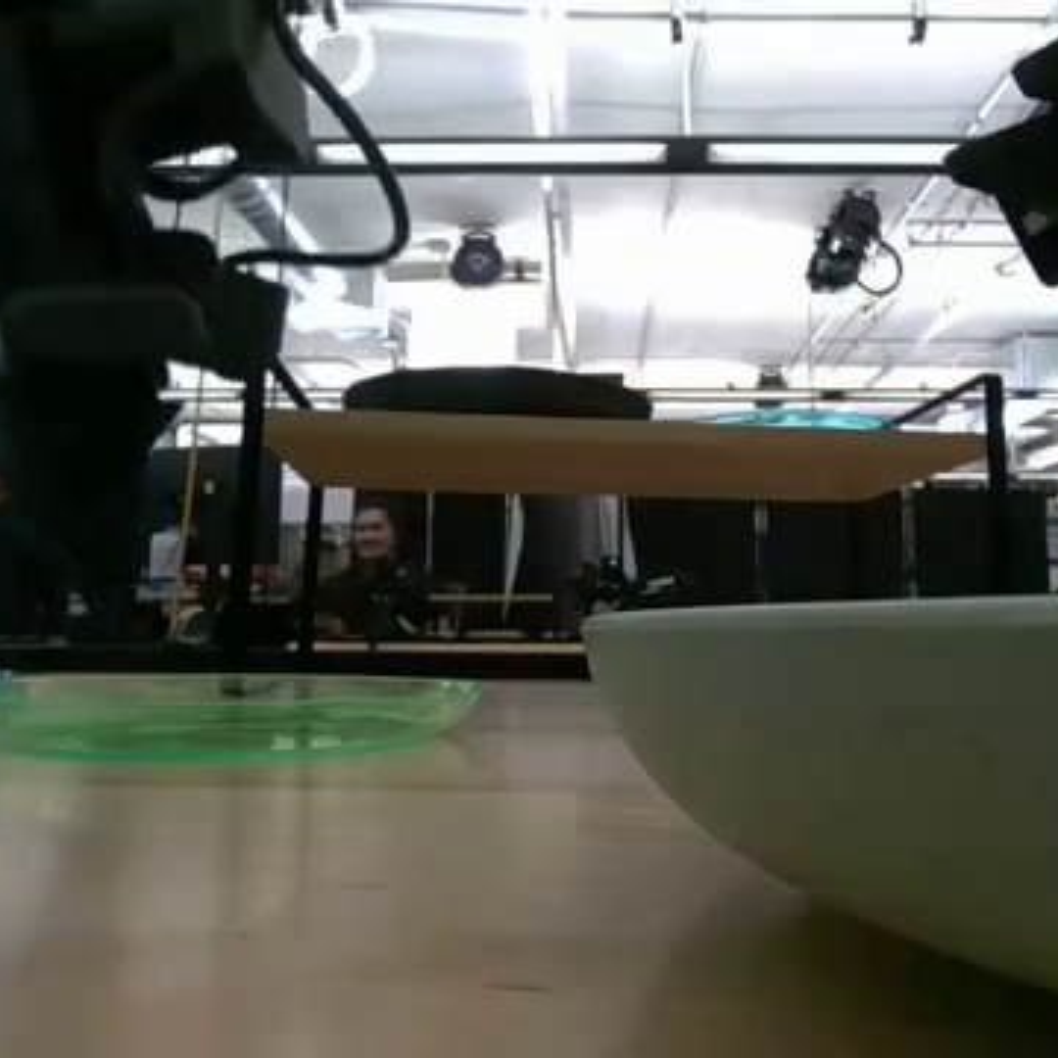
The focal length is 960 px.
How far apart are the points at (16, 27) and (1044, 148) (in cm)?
35.8
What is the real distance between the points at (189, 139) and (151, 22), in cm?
3.8
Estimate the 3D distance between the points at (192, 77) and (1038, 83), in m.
0.266
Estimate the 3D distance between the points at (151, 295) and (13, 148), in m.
0.096
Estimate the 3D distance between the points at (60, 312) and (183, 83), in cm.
10.0
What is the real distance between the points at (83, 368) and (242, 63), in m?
0.111
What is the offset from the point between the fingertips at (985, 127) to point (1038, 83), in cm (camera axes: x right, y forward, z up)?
0.6, -2.4, 0.3
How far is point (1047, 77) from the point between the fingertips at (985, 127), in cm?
2.6
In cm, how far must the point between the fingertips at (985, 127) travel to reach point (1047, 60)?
2.7
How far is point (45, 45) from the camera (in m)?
0.329
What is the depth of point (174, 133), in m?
0.329
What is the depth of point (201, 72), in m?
0.312
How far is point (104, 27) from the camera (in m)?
0.309
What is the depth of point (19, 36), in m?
0.322
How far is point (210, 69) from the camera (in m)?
0.311
